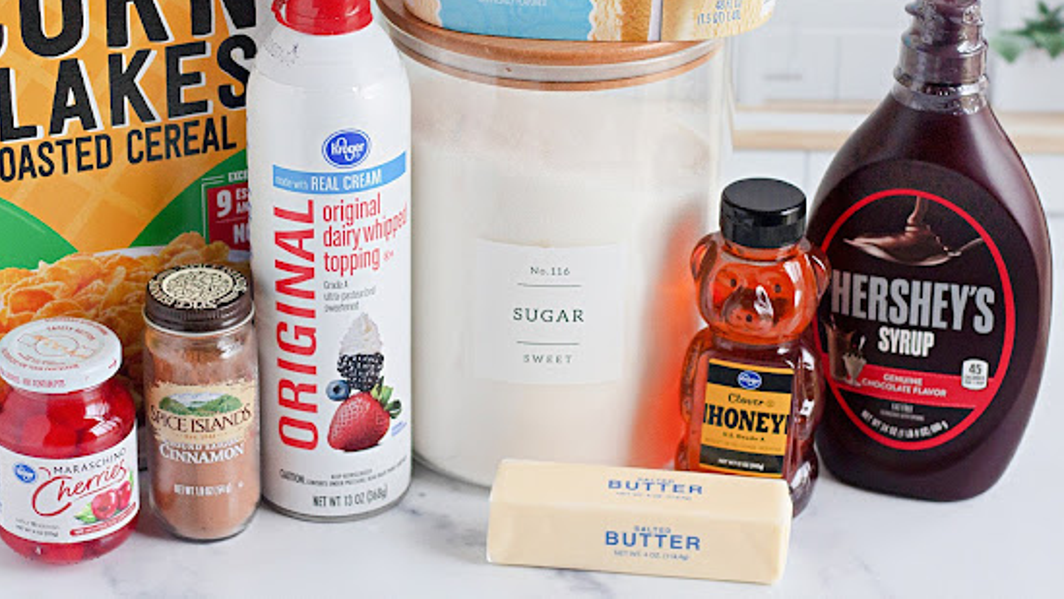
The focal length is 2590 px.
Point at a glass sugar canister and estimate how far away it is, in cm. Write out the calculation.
Location: (555, 239)
Edge pixels: (547, 460), (559, 41)
Size in the image = √((559 − 547)² + (460 − 41)²) = 419 px
Physical size ≈ 17.6 cm
Depth = focal length × physical size ÷ size in the image = 2590 × 17.6 ÷ 419 = 108.8 cm
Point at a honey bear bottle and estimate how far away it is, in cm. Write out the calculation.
Location: (754, 342)
Edge pixels: (751, 473), (758, 179)
Size in the image = √((758 − 751)² + (473 − 179)²) = 294 px
Physical size ≈ 12.4 cm
Depth = focal length × physical size ÷ size in the image = 2590 × 12.4 ÷ 294 = 109.2 cm
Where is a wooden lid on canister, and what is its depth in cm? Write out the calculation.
Location: (532, 51)
Edge pixels: (388, 24), (702, 63)
Size in the image = √((702 − 388)² + (63 − 24)²) = 316 px
Physical size ≈ 12.9 cm
Depth = focal length × physical size ÷ size in the image = 2590 × 12.9 ÷ 316 = 105.7 cm
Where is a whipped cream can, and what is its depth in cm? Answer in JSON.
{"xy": [330, 241], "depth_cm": 106.3}
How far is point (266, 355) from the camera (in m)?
1.096
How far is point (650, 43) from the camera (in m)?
1.057
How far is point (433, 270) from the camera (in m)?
1.112
